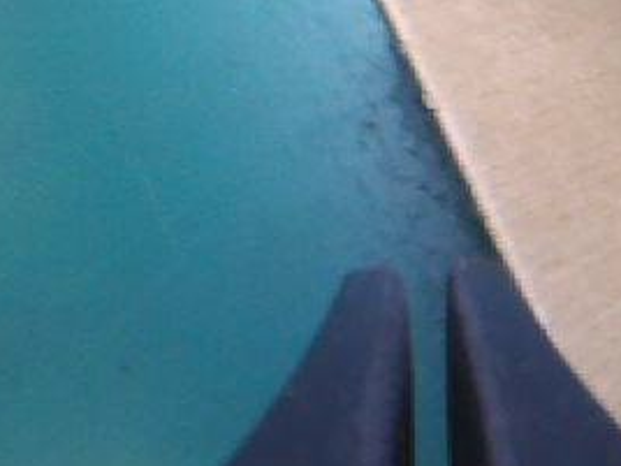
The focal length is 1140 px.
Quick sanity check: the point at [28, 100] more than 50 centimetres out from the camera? No.
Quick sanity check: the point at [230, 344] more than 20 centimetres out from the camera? Yes.
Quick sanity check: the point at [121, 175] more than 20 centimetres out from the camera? Yes.
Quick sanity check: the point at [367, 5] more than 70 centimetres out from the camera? No.
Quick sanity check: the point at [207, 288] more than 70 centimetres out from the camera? No.
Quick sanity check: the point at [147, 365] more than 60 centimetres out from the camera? No.
